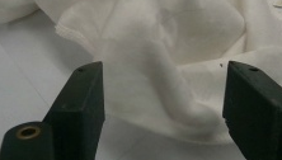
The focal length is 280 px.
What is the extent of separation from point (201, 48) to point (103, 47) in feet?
0.180

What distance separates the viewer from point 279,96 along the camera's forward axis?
7.6 cm

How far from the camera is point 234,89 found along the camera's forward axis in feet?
0.303

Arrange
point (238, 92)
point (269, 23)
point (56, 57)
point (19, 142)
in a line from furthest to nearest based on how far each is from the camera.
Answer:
1. point (56, 57)
2. point (269, 23)
3. point (238, 92)
4. point (19, 142)

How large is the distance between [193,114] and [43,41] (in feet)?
0.453

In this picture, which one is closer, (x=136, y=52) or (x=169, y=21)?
(x=136, y=52)

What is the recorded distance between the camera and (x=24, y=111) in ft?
0.555

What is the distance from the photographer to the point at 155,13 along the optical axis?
0.379ft

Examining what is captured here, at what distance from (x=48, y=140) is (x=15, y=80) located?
133 mm

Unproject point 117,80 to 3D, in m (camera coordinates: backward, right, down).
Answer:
(-0.102, -0.009, 0.000)

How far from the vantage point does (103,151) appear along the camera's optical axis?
6.05 inches

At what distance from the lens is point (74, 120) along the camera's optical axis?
70 mm

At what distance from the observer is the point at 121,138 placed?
0.516ft

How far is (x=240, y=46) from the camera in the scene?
144 mm

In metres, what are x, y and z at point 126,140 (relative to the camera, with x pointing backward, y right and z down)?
(-0.157, -0.008, 0.034)

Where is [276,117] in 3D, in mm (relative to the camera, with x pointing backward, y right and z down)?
(-71, 35, 10)

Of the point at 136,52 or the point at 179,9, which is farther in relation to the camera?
the point at 179,9

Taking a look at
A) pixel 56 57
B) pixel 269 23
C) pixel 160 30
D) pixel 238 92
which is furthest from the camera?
pixel 56 57

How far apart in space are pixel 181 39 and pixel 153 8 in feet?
0.060

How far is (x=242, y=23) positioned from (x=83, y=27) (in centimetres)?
8.2

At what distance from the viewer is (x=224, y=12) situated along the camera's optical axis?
0.447 ft

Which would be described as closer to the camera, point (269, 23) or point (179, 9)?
point (179, 9)
